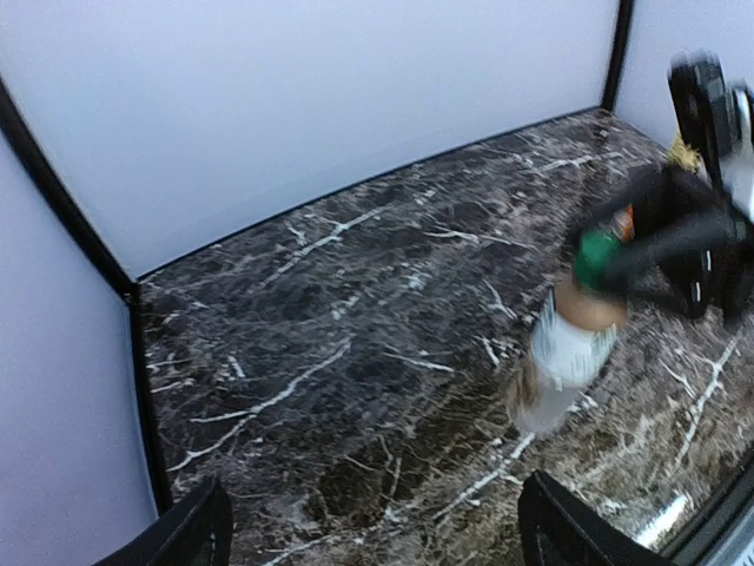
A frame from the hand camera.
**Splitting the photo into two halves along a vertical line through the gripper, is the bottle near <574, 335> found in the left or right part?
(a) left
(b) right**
(b)

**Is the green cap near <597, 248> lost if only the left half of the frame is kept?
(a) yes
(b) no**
(a)

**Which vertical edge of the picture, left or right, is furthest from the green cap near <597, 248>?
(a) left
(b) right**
(a)

